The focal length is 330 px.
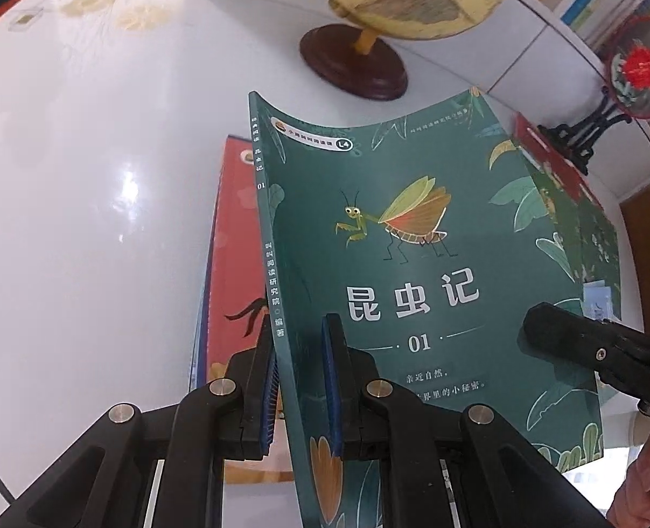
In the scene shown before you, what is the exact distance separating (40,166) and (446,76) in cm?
51.8

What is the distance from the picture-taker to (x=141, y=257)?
0.623ft

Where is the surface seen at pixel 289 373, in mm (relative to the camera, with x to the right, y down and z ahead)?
(-10, 31, 90)

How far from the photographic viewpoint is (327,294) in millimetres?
144

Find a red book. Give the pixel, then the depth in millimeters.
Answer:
(234, 268), 190 millimeters

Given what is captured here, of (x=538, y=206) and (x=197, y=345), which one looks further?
(x=197, y=345)

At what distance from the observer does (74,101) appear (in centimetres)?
20.5

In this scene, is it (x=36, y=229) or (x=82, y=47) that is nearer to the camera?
(x=36, y=229)

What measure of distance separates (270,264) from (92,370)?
0.14m

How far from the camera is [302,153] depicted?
0.17 meters

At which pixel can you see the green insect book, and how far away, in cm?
(412, 268), 15.8 cm

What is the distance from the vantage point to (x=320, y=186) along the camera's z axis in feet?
0.56

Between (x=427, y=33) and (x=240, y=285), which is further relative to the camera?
(x=427, y=33)

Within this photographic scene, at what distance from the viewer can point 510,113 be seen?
1.483ft

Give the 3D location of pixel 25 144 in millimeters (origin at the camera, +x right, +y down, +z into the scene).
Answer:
(-249, -95, 177)

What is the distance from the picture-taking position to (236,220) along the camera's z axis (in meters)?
0.20

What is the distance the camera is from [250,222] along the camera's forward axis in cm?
20.3

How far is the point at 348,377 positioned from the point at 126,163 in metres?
0.22

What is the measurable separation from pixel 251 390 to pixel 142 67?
31.7 centimetres
